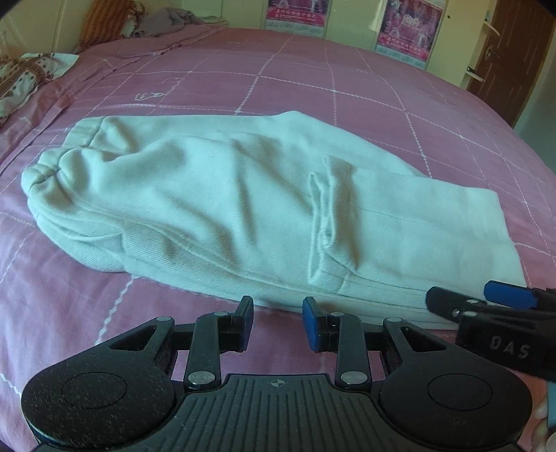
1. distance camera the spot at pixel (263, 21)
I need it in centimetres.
Roughly 129.0 cm.
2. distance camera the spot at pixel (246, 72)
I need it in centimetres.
Roughly 45.8 cm.
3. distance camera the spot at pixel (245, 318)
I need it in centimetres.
Roughly 11.1 cm.
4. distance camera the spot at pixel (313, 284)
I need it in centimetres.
Roughly 19.1 cm.
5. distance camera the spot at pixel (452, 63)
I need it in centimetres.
Roughly 125.2 cm.
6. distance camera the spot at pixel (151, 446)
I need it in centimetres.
Roughly 3.5 cm.
